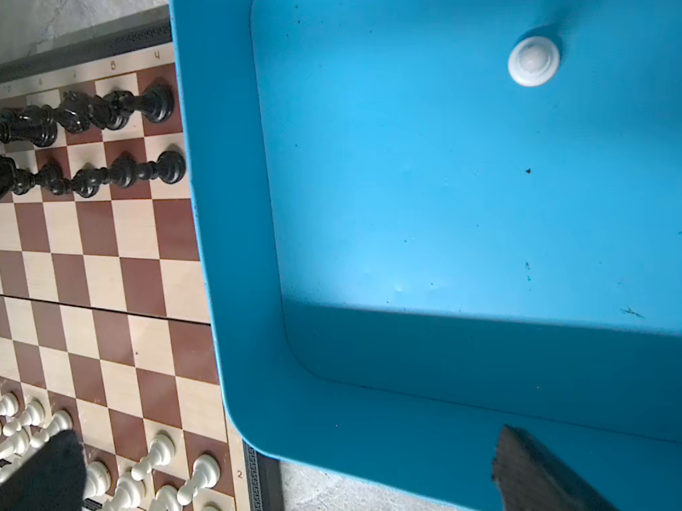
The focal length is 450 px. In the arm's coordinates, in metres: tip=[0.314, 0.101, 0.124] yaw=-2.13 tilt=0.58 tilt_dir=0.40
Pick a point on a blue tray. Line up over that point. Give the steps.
Blue tray: at (481, 251)
Where the gripper would land: (408, 284)
Error right in the picture: about 0.028 m
Error up in the picture: about 0.018 m
Picture right, in the arm's axes = (cos(yaw), sin(yaw)) = (cos(-2.13), sin(-2.13)) = (-0.531, -0.848)
Picture up, in the arm's axes = (-sin(yaw), cos(yaw)) = (0.848, -0.531)
Move = error right * picture right + error up * picture up = 0.028 * (-0.531, -0.848) + 0.018 * (0.848, -0.531) = (0.000, -0.033) m
Target = tip + move = (0.314, 0.101) + (0.000, -0.033) = (0.314, 0.068) m
Distance to move = sqrt(0.000^2 + (-0.033)^2) = 0.033 m
Already lined up (within 0.02 m)? 0.033 >= 0.02, so no
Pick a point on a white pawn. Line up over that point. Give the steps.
White pawn: at (160, 455)
Where the gripper would land: (408, 284)
Error right in the picture: about -0.137 m
Error up in the picture: about -0.114 m
Picture right, in the arm's axes = (cos(yaw), sin(yaw)) = (cos(-2.13), sin(-2.13)) = (-0.531, -0.848)
Picture up, in the arm's axes = (-sin(yaw), cos(yaw)) = (0.848, -0.531)
Move = error right * picture right + error up * picture up = -0.137 * (-0.531, -0.848) + (-0.114) * (0.848, -0.531) = (-0.024, 0.177) m
Target = tip + move = (0.314, 0.101) + (-0.024, 0.177) = (0.290, 0.278) m
Distance to move = sqrt((-0.024)^2 + 0.177^2) = 0.179 m
Already lined up (within 0.02 m)? 0.179 >= 0.02, so no
